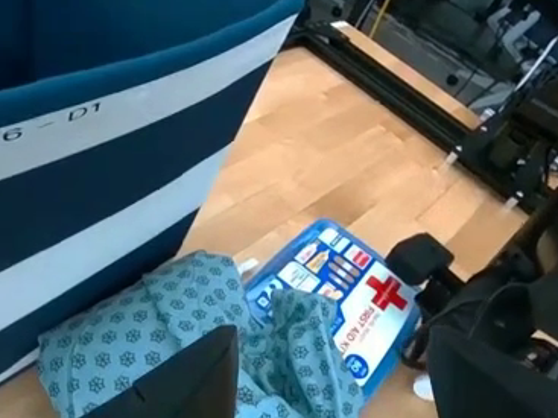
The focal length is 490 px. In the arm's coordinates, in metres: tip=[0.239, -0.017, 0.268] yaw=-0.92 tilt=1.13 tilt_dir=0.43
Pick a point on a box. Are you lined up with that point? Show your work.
Box: pixel (348, 301)
Spot straight below the gripper: below the picture
Offset right in the picture ≈ 0.151 m
Offset up in the picture ≈ 0.210 m
Picture right, in the arm's axes = (cos(yaw), sin(yaw)) = (cos(-0.92), sin(-0.92)) = (0.606, -0.796)
Picture up, in the arm's axes = (-sin(yaw), cos(yaw)) = (0.796, 0.606)
Move = offset right · picture right + offset up · picture up = 0.151 · (0.606, -0.796) + 0.210 · (0.796, 0.606) = (0.259, 0.007) m
Target = tip + move = (0.239, -0.017) + (0.259, 0.007) = (0.498, -0.010) m
Distance to move = √(0.259² + 0.007²) = 0.259 m
Lined up (within 0.02 m)? 0.259 ≥ 0.02, so no
